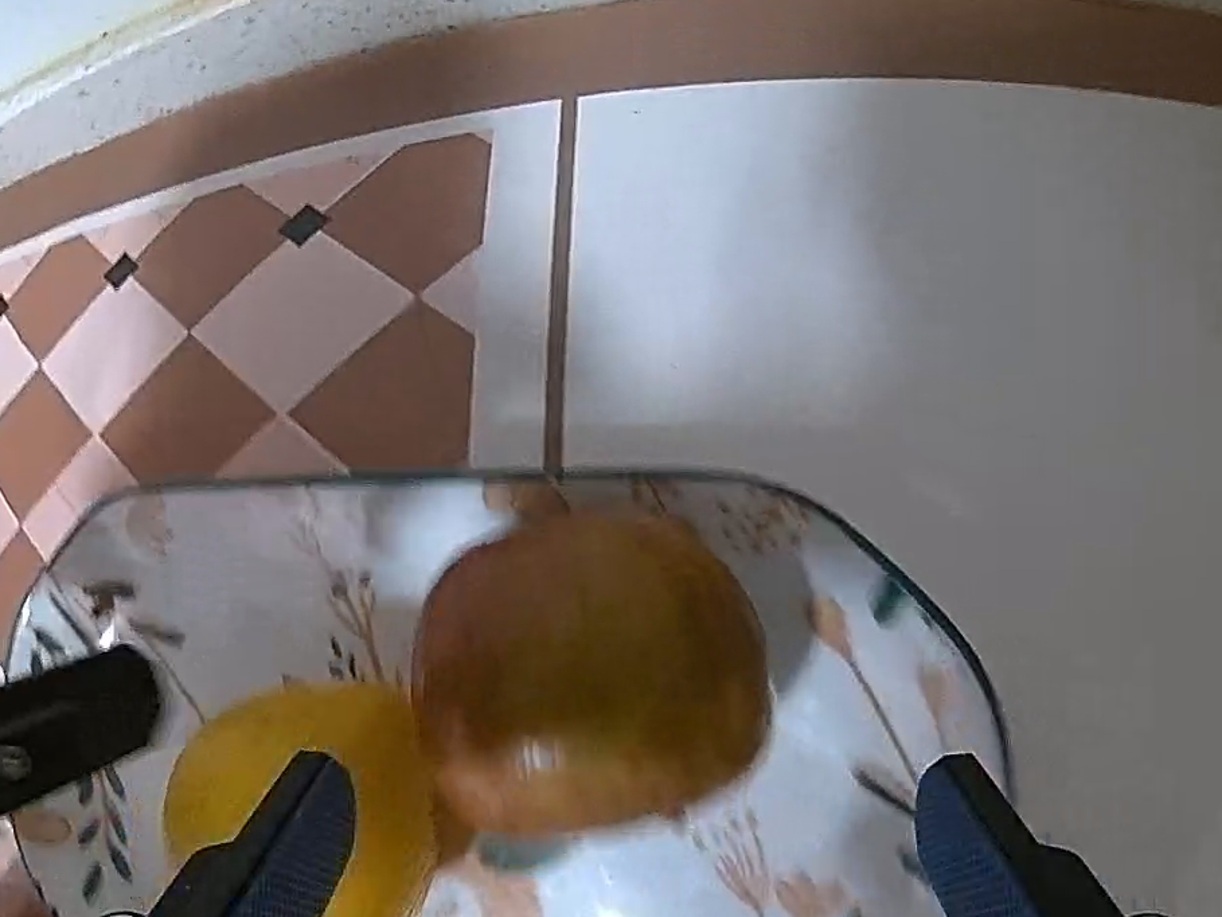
Suppose the lemon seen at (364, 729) and the brown fruit seen at (588, 656) swapped spots. In the image, which side of the brown fruit seen at (588, 656) would the lemon then be on: right or left?
(A) right (B) left
A
Would the lemon get closer to the centre if the camera's view shifted right?
(A) no (B) yes
A
